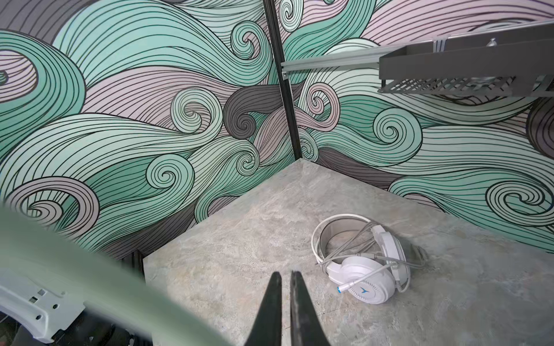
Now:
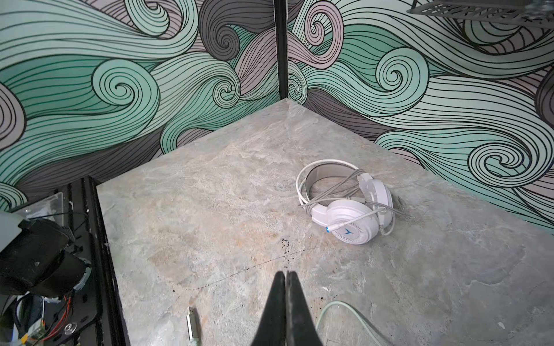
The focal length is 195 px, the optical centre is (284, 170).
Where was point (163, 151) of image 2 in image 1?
[196, 221]
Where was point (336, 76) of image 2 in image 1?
[340, 136]
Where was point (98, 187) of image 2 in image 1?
[144, 259]
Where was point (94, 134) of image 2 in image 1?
[145, 213]
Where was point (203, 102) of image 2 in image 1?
[229, 174]
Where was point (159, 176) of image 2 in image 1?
[192, 244]
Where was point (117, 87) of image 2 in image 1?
[163, 175]
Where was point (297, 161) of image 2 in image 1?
[313, 218]
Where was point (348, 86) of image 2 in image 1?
[352, 142]
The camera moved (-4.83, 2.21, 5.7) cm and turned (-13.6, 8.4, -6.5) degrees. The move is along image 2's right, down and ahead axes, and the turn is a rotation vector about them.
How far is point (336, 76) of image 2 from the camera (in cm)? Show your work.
Match in image 1: (340, 136)
Lens distortion: small, but non-square pixels can throw off triangulation
Estimated depth ≈ 65.9 cm
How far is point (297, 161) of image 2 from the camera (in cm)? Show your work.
Match in image 1: (313, 218)
Lens distortion: small
Without the rotation = (313, 218) rotated by (13.6, -8.4, 6.5) degrees = (281, 172)
Shift in x = 281 − 297 = -16 px
Pixels from centre = 281 − 284 = -3 px
Depth = (focal length × move right − pixels from centre × move ahead) ÷ shift = (195 × (-4.83) − (-3) × 5.7) ÷ (-16) = (-941.85 − (-17.1)) ÷ (-16) = -924.75 ÷ (-16) = 57.8 cm
